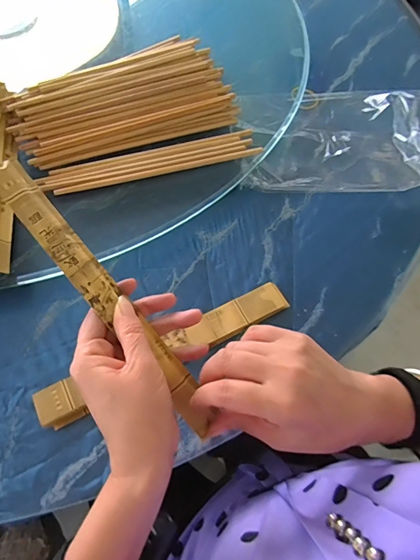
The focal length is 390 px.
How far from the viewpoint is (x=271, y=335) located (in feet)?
0.967

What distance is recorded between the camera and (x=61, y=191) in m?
0.446

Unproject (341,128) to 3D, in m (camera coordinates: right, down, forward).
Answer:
(0.185, -0.214, 0.559)

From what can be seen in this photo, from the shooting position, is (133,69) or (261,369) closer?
(261,369)

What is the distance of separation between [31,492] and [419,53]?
83.3 cm

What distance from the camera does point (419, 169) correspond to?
1.683 feet

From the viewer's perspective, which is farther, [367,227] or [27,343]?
[367,227]

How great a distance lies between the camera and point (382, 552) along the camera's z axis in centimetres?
22.8

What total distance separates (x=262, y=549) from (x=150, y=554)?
85 millimetres

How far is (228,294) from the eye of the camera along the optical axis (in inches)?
17.43

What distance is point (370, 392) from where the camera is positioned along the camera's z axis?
0.296 m

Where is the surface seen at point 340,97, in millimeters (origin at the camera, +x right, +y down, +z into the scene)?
(192, -270, 582)

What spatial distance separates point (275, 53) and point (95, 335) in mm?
558

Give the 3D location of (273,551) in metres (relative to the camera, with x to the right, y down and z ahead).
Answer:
(0.044, 0.189, 0.277)

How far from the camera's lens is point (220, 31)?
2.085 feet

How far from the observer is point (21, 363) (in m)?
0.386

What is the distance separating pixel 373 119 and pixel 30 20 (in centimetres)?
163.7

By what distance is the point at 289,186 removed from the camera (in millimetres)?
513

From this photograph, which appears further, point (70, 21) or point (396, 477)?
point (70, 21)

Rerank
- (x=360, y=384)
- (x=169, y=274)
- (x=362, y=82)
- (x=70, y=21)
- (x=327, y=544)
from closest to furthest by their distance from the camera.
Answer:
(x=327, y=544), (x=360, y=384), (x=169, y=274), (x=362, y=82), (x=70, y=21)

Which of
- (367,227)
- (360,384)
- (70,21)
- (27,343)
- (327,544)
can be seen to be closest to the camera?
(327,544)

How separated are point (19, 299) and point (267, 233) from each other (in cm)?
29.2

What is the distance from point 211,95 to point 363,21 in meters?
0.405
